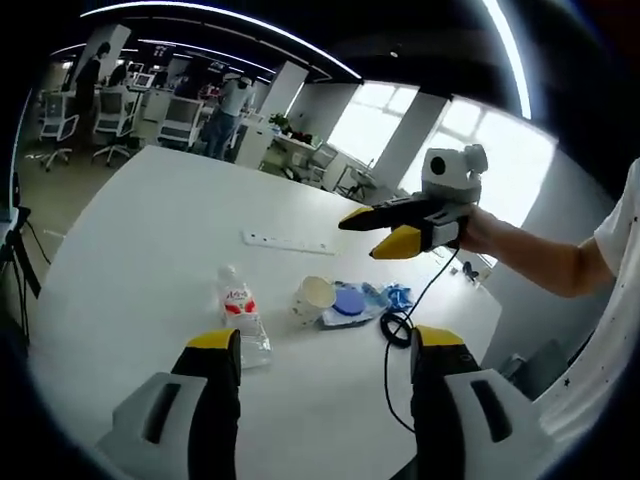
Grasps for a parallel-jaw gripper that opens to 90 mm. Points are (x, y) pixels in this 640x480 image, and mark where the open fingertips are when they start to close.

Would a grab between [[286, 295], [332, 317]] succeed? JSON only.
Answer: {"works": true}

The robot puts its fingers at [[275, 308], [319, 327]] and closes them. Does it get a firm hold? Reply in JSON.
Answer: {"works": false, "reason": "slips"}

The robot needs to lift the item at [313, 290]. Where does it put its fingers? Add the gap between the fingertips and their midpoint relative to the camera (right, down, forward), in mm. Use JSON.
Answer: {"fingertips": [[291, 288], [331, 315]], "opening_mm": 86, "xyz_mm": [-25, 114, 363]}

